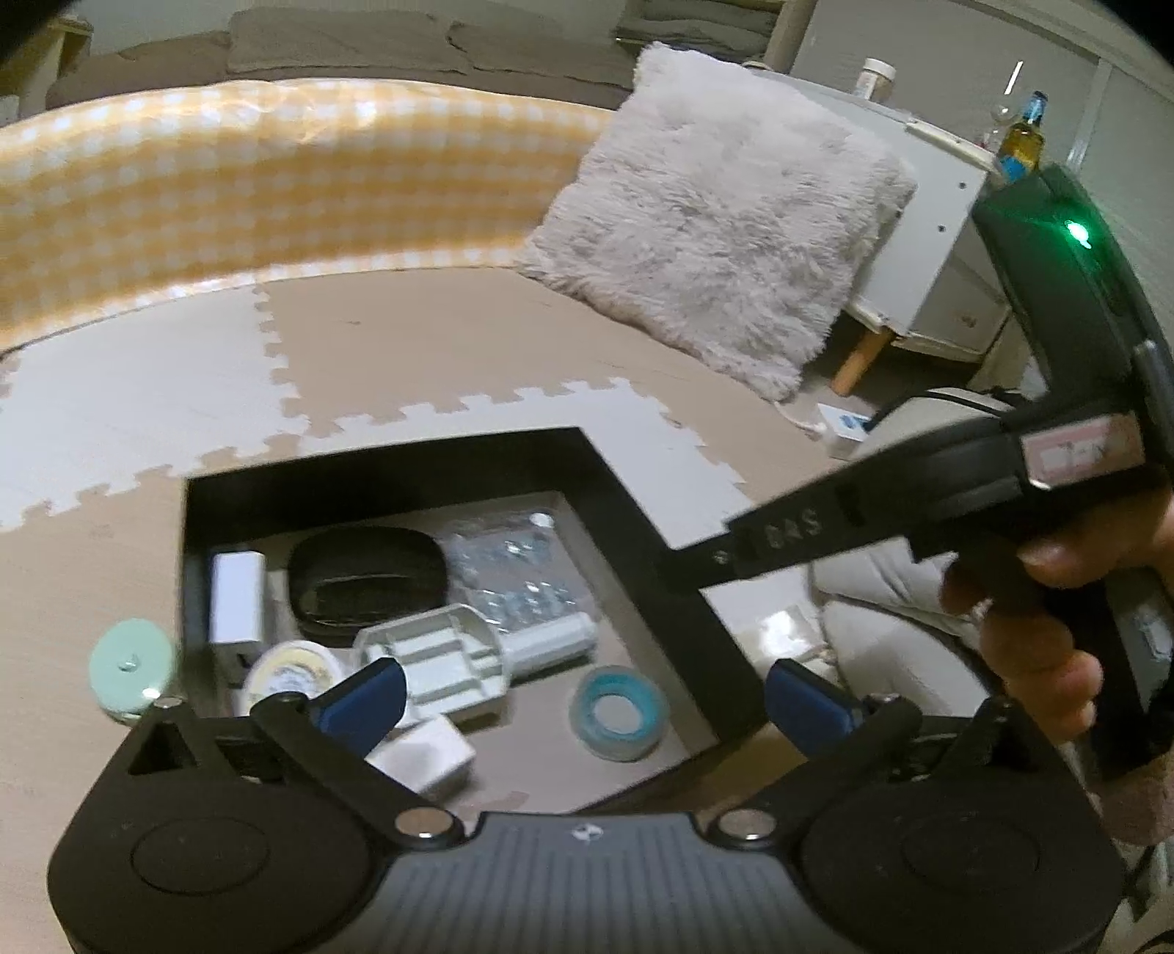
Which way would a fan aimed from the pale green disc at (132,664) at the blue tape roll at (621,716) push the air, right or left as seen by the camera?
right
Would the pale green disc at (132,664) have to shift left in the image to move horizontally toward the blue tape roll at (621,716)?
no
